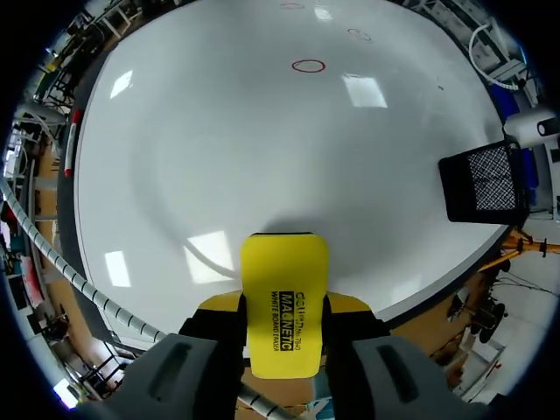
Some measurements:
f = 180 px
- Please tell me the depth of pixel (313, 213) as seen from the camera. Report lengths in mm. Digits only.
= 142
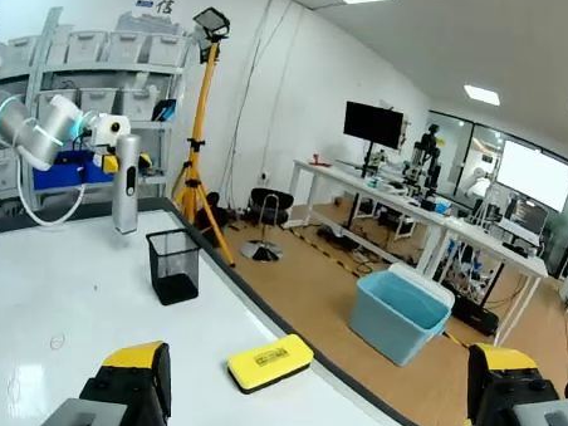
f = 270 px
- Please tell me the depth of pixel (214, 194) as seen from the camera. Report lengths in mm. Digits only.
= 2248
